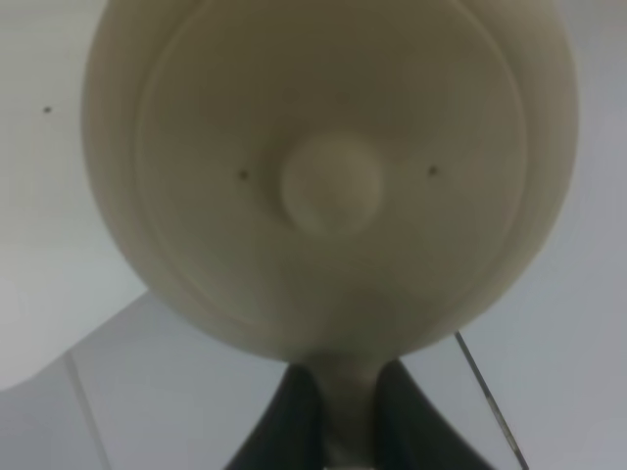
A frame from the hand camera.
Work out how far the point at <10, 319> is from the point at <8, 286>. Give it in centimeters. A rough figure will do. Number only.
8
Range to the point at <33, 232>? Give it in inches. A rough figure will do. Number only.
13
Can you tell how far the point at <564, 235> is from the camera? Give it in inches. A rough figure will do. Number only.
18
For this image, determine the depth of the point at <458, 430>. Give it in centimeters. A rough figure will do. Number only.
50
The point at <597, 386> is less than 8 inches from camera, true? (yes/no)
no
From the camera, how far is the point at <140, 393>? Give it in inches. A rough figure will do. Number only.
24
